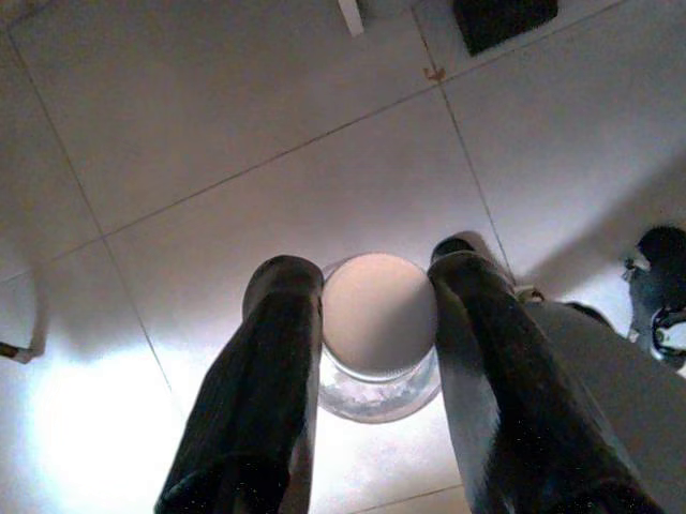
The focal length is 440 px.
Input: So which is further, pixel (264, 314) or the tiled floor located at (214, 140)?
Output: the tiled floor located at (214, 140)
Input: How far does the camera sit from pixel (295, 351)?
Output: about 6.5cm
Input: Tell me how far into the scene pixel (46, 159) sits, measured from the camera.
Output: about 68.7cm
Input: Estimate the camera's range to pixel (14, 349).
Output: about 74.6cm
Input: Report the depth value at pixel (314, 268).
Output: about 9.5cm
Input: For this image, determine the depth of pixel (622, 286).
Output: about 57.3cm
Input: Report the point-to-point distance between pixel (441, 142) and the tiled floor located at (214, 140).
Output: about 32.2cm
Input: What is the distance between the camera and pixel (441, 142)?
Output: about 58.3cm
